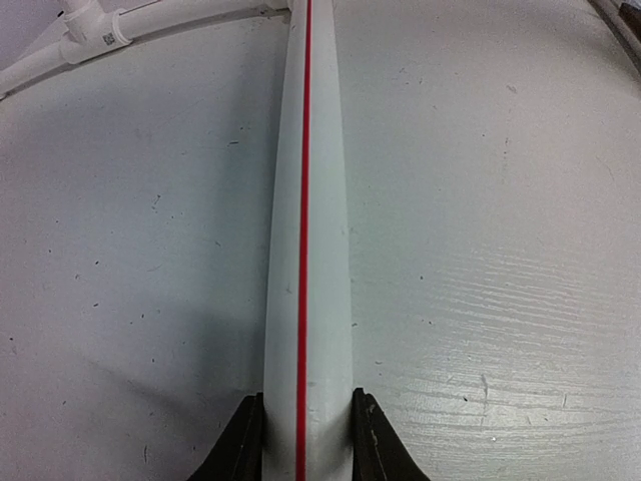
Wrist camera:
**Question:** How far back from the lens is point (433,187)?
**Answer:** 133 millimetres

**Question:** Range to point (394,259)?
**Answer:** 121 millimetres

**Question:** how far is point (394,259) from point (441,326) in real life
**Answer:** 30 millimetres

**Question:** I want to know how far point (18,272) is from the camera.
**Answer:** 140 millimetres

